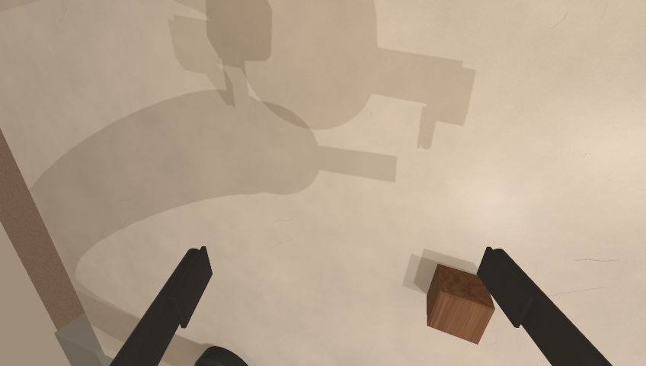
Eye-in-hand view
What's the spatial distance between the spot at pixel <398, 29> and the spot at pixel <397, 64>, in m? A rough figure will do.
Around 0.02 metres.
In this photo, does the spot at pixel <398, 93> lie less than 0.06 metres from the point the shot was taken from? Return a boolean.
False
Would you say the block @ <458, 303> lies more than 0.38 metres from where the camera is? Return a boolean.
False
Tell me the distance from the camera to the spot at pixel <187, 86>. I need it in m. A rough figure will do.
Around 0.21 metres.
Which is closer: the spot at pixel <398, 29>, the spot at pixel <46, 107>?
The spot at pixel <398, 29>.
